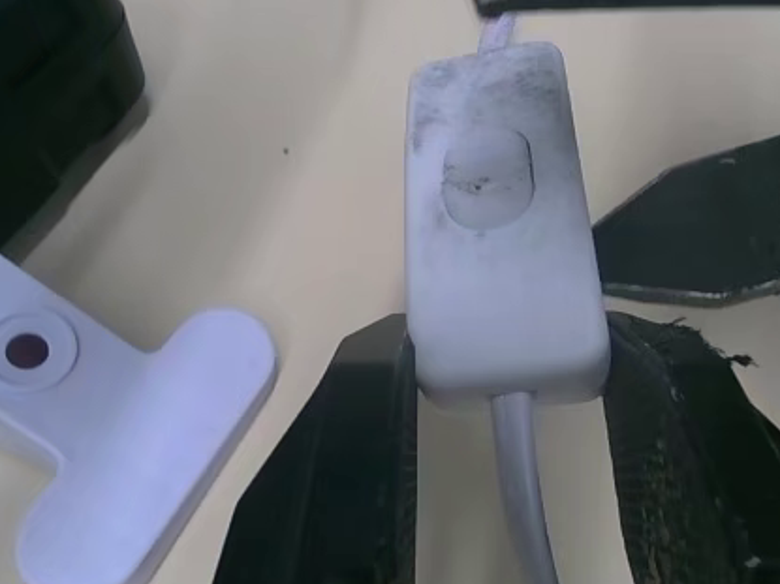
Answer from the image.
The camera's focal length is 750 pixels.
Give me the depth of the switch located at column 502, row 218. 10 cm.
